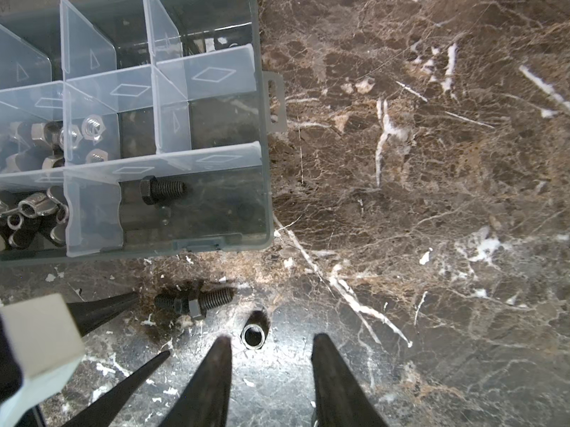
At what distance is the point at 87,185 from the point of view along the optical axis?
0.602 feet

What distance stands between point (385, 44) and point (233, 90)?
14.0 centimetres

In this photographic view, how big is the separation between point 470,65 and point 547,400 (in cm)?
25.6

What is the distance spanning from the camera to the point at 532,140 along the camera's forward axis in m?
0.206

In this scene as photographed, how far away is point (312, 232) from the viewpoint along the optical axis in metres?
0.213

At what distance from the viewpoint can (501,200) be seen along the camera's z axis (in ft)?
0.675

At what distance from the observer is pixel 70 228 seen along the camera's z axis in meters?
0.166

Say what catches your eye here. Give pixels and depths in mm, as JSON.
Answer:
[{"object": "black nut", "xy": [253, 335], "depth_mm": 206}]

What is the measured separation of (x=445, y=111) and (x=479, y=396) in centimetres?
21.7

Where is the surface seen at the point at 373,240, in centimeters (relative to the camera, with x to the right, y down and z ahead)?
(7.5, 2.1, 21.0)

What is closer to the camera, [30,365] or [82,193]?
[30,365]

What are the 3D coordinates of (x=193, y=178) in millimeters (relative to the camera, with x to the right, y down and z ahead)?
(-87, -31, 221)

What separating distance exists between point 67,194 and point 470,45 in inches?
13.46

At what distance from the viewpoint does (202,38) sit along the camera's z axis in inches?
8.81

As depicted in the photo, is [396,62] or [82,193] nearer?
[82,193]

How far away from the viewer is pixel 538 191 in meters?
0.204

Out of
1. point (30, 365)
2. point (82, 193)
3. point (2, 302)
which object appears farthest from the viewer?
point (2, 302)

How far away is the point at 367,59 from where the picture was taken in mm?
217
